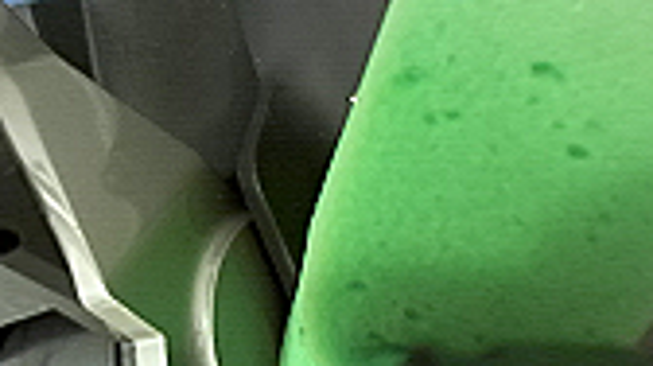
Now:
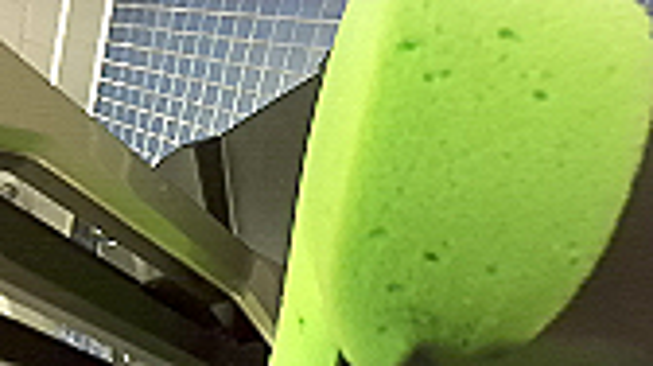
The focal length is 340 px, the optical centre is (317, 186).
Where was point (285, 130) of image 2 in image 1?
out of view
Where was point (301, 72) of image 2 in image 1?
out of view
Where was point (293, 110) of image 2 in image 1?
out of view
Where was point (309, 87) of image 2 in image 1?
out of view
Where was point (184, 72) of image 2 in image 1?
out of view
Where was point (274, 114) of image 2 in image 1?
out of view
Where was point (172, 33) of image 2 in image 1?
out of view
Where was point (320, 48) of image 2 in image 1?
out of view
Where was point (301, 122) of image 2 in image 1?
out of view
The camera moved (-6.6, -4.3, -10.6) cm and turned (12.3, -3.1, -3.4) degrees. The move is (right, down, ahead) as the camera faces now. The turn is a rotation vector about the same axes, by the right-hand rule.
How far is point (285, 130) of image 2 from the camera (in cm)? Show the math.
Match in image 1: out of view, so can't triangulate
Estimated depth ~ 41.4 cm
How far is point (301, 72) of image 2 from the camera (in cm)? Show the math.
Match in image 1: out of view, so can't triangulate
Estimated depth ~ 66.3 cm
